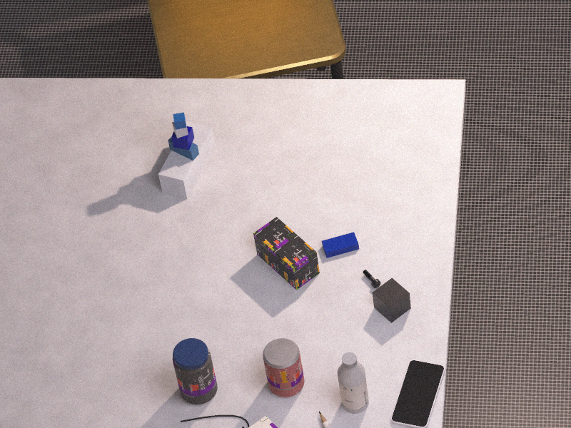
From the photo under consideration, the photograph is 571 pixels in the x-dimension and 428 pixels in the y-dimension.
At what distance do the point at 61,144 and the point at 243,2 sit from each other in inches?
27.76

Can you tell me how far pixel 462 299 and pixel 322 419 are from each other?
103.0cm

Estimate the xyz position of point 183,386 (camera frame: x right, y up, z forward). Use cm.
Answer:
(-20.4, -34.7, 468.6)

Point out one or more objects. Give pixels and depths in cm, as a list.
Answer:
- bolt (372, 279): 486.6 cm

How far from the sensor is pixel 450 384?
5.46 m

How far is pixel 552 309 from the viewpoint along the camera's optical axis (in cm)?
556.4

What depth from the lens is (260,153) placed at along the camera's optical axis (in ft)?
16.84

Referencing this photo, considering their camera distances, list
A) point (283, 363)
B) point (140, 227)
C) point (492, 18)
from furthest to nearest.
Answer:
point (492, 18) → point (140, 227) → point (283, 363)

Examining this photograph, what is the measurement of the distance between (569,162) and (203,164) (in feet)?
3.77

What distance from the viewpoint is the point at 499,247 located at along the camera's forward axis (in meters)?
5.70

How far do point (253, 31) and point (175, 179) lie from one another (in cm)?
69.6

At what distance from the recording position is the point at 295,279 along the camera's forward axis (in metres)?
4.86

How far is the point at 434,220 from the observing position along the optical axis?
4964 mm

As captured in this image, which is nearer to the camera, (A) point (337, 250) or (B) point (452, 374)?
(A) point (337, 250)

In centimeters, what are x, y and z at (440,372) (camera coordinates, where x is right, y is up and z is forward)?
(31.2, -31.9, 470.8)

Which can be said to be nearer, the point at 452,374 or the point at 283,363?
the point at 283,363

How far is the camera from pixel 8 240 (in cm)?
505.1

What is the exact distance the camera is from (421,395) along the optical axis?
15.345 feet
